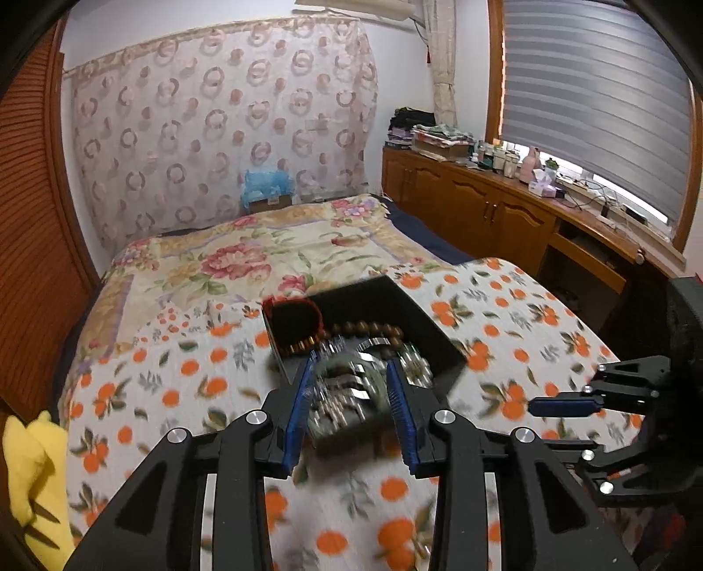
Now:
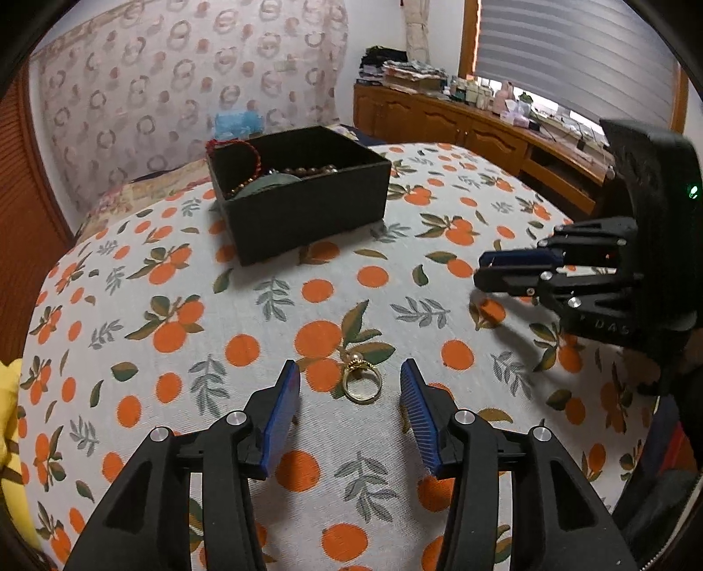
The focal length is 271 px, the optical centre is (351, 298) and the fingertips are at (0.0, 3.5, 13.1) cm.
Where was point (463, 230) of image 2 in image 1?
[517, 400]
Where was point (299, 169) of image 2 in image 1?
[360, 323]
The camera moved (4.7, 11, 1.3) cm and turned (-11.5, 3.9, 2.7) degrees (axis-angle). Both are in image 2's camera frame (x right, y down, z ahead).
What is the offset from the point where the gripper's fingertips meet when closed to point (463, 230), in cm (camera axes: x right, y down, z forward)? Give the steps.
In image 1: (517, 400)
Lens distortion: too large to triangulate
Depth ≈ 23.2 cm
Right of the camera ≈ 10.5 cm
Down from the camera ≈ -6.4 cm
Offset = (right, down, depth) - fingertips = (10.5, -6.4, 23.2) - (0.0, 3.5, 13.1) = (10.5, -9.9, 10.1) cm
Between the fingers? no
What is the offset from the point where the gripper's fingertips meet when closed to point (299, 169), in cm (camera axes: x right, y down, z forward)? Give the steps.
In image 1: (360, 323)
Lens distortion: too large to triangulate
Depth ≈ 26.5 cm
Right of the camera ≈ -5.6 cm
Down from the camera ≈ -14.0 cm
Offset = (right, down, depth) - fingertips = (-5.6, -14.0, 26.5) - (0.0, 3.5, 13.1) = (-5.6, -17.5, 13.4) cm
Between the fingers? no
